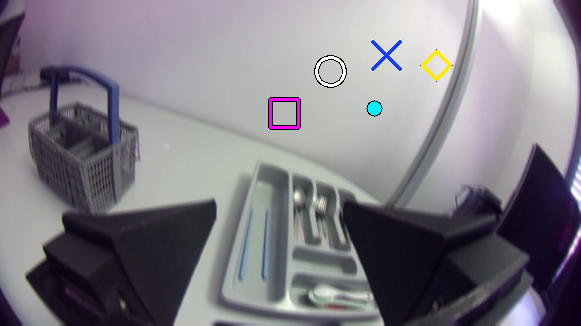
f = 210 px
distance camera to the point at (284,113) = 76 cm
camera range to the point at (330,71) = 70 cm
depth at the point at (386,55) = 66 cm
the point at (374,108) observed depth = 76 cm
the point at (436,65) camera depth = 67 cm
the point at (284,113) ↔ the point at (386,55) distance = 48 cm
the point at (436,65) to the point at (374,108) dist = 40 cm
